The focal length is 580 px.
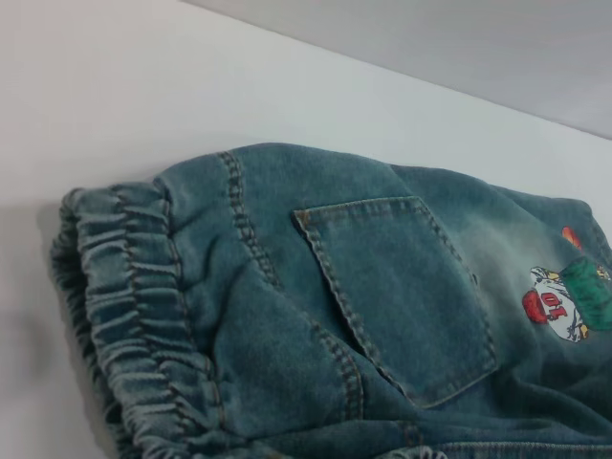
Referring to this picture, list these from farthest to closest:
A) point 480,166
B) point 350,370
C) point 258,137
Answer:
point 480,166 > point 258,137 > point 350,370

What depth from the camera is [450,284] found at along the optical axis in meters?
0.353

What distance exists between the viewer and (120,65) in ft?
1.005

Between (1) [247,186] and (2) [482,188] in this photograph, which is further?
(2) [482,188]

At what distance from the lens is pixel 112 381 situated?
0.206 meters

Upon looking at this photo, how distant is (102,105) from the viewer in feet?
0.936

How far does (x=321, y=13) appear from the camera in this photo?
0.401m

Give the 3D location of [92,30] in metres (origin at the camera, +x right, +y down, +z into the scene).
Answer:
(-0.108, -0.106, 0.307)

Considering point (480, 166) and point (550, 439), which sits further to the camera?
point (480, 166)

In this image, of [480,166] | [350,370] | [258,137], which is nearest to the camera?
[350,370]

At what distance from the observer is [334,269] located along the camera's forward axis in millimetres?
305

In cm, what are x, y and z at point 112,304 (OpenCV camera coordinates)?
(-6.9, 2.7, 21.5)

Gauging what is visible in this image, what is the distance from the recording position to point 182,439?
204 millimetres

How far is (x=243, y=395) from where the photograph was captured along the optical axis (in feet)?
0.727

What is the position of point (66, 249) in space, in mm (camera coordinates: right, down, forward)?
(-88, 7, 222)

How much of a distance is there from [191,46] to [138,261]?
0.173 meters

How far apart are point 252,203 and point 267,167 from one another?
0.022 meters

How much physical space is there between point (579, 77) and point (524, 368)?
35.6 cm

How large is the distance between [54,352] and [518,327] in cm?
27.1

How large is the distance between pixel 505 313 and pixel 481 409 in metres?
0.076

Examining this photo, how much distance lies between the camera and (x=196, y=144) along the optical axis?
1.014 ft

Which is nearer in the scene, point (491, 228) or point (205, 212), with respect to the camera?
point (205, 212)

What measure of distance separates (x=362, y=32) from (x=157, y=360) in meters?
0.303
